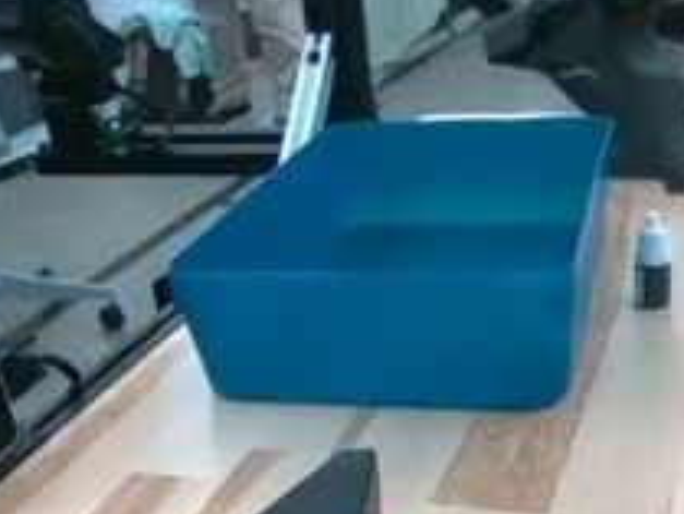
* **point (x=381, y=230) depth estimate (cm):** 67.6
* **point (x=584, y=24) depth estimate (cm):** 44.2
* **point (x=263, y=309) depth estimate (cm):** 47.7
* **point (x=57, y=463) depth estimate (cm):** 47.1
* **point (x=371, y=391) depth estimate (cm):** 47.7
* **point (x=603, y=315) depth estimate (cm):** 53.7
